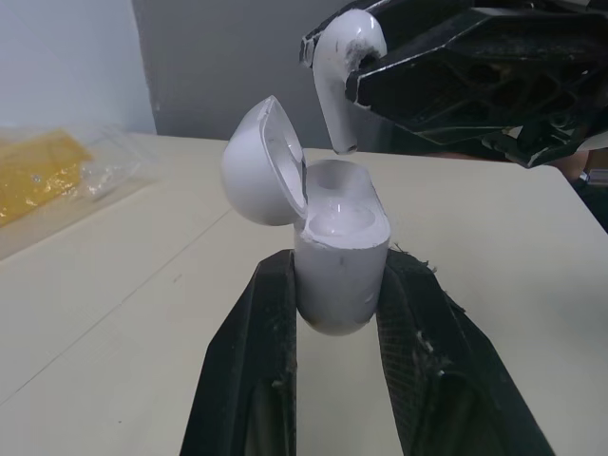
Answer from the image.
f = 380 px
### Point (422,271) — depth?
7.8 centimetres or so.

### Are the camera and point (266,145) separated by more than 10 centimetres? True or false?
false

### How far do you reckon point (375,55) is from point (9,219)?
Somewhere around 51.5 centimetres.

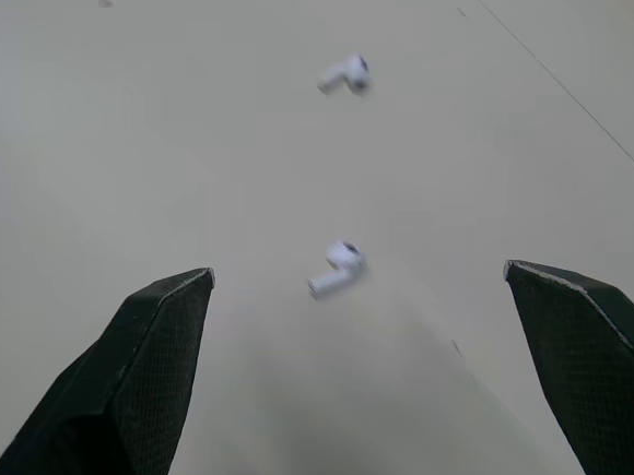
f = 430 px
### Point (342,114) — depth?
23.6 centimetres or so.

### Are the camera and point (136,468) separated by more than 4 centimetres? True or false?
true

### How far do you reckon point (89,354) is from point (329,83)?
Somewhere around 21.1 centimetres.

